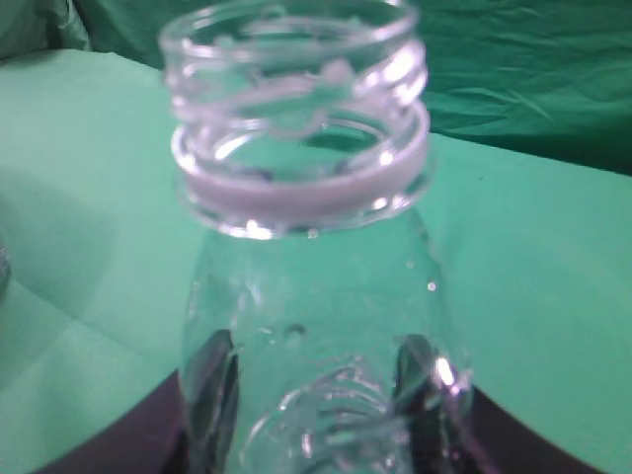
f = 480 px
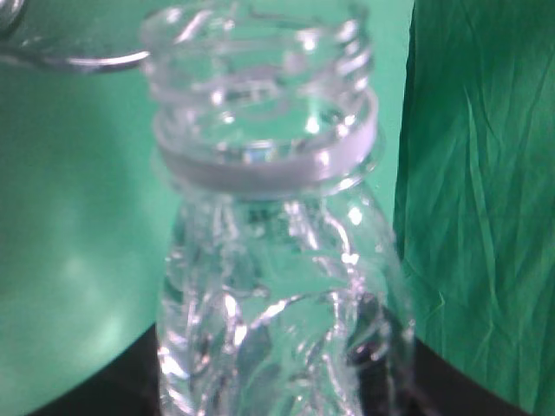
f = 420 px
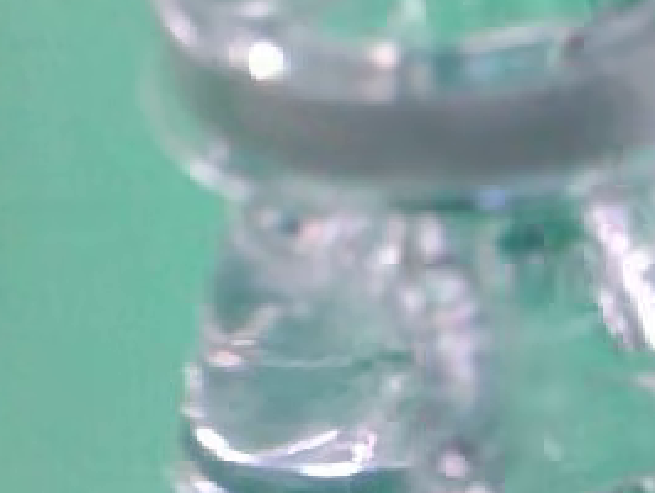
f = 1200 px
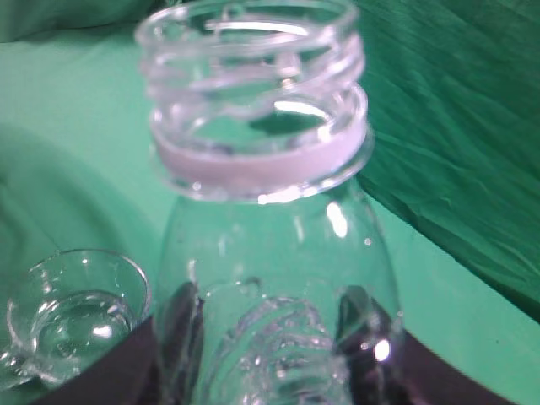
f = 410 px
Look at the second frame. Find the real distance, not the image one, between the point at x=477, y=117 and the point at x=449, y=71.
Around 0.056 m
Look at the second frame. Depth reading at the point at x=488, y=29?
Around 0.411 m
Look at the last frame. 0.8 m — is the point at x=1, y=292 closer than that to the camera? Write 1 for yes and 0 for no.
1
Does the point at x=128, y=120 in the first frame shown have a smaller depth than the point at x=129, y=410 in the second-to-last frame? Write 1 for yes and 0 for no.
0
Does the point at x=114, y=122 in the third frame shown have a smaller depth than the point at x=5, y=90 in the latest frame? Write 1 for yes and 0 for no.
1
